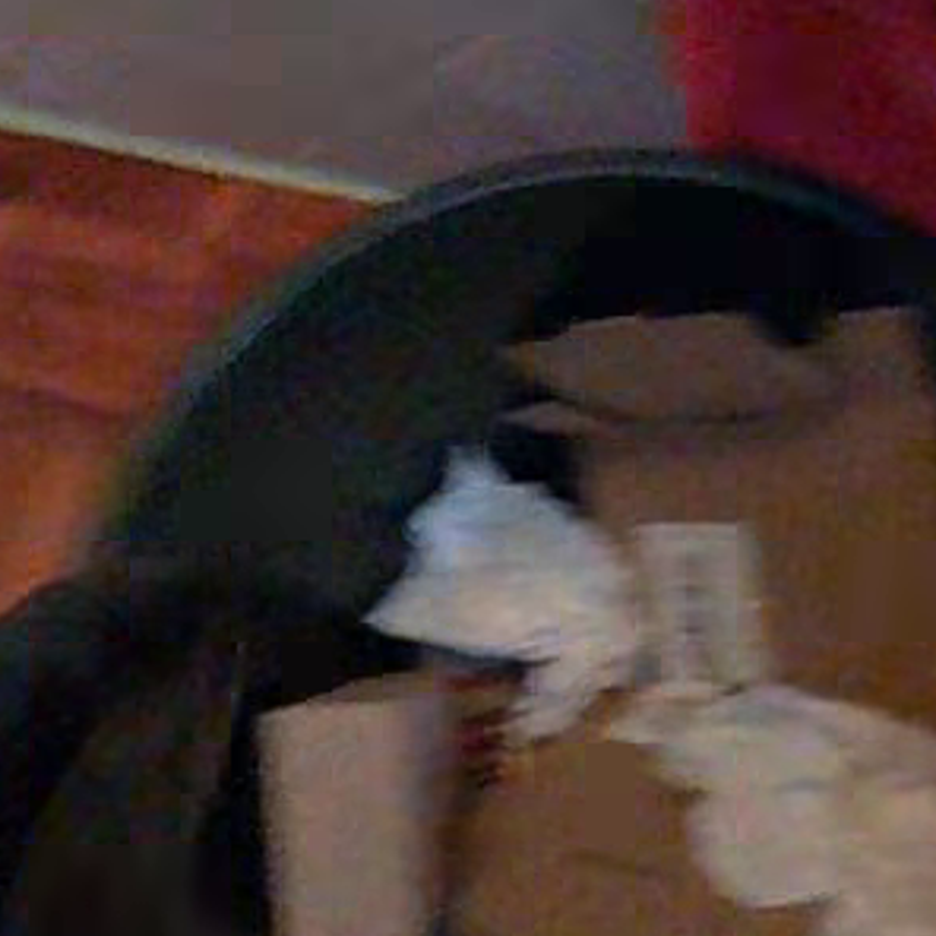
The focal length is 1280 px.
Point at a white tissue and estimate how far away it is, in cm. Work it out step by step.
Pixel: (513, 577)
Endpoints: (411, 521), (622, 682)
Size in pixels = sqrt((622 - 411)**2 + (682 - 521)**2) = 265 px
Real size ~ 9.4 cm
Distance from the camera = focal length * real size / size in pixels = 1280 * 9.4 / 265 = 45.4 cm
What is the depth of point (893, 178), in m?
0.31
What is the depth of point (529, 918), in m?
0.39
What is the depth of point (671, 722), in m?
0.44
